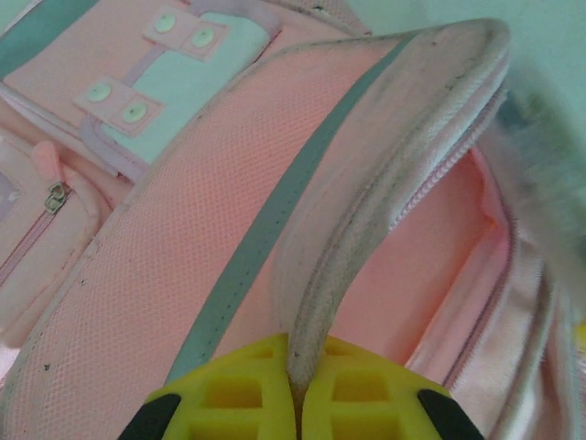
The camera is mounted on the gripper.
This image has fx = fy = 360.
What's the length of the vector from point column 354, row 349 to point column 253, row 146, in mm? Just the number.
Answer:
89
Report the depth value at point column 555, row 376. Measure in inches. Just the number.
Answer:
6.2
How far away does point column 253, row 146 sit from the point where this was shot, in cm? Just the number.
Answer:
14.1
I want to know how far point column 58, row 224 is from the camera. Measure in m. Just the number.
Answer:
0.177
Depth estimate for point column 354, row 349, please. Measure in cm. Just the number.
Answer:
8.0
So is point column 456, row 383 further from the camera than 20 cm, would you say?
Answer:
no
